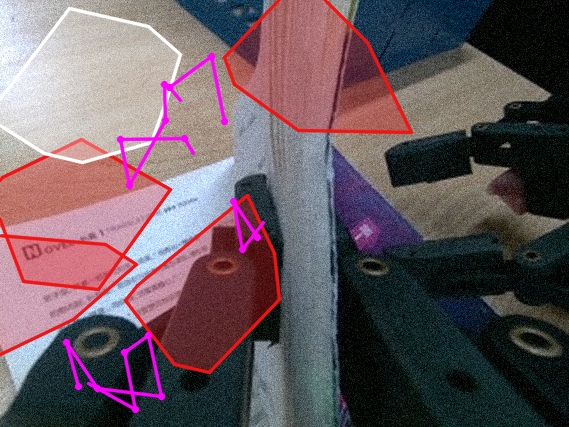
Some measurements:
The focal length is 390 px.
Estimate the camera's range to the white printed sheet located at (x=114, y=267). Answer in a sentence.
The distance from the camera to the white printed sheet located at (x=114, y=267) is 15.6 centimeters.
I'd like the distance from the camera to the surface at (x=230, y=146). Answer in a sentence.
Measured from the camera, the surface at (x=230, y=146) is 22.5 centimeters away.
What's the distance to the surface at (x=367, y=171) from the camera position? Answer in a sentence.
The distance between the lens and the surface at (x=367, y=171) is 24.6 centimeters.
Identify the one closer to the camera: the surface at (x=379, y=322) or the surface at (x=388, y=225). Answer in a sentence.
When the surface at (x=379, y=322) and the surface at (x=388, y=225) are compared by distance to the camera, the closer is the surface at (x=379, y=322).
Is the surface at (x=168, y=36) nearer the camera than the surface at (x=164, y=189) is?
no
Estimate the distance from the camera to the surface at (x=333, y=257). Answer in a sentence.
In this image, the depth of the surface at (x=333, y=257) is roughly 7.4 centimeters.
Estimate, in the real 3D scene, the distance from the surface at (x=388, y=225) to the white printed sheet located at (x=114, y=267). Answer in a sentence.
Taking depth into account, the surface at (x=388, y=225) and the white printed sheet located at (x=114, y=267) are 13.6 centimeters apart.
